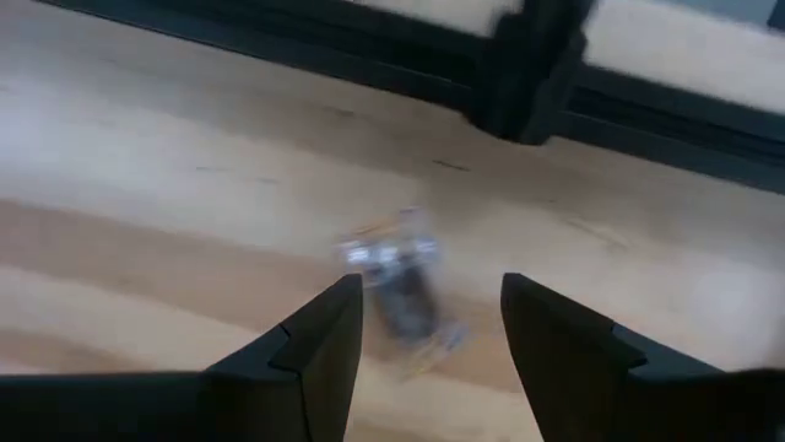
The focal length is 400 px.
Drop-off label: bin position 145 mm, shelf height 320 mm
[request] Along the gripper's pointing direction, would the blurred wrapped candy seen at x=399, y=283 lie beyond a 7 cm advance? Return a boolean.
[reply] false
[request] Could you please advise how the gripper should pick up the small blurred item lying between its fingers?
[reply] Please close the fingers slowly and grip it gently around its middle, as it may crush or tear easily.
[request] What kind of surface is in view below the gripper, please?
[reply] It is a light, wood-look surface with some darker brown bands.
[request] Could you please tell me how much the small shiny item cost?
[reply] I'm sorry, but its price can't be told from this photo.
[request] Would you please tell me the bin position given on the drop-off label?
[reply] 145 mm
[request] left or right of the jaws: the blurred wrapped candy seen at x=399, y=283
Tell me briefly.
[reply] Left, no doubt.
